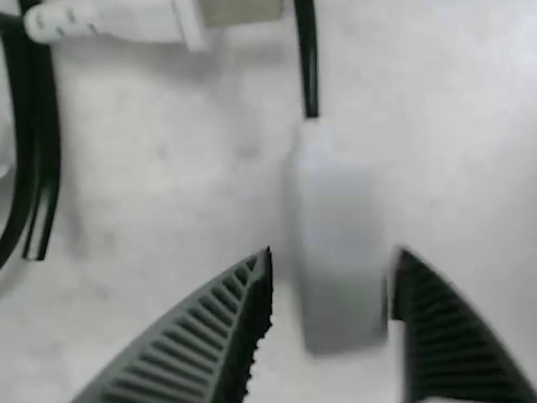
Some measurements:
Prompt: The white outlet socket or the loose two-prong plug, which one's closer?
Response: The loose two-prong plug

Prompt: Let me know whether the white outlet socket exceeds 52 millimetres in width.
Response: No

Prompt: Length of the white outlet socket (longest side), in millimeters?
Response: About 65 millimetres

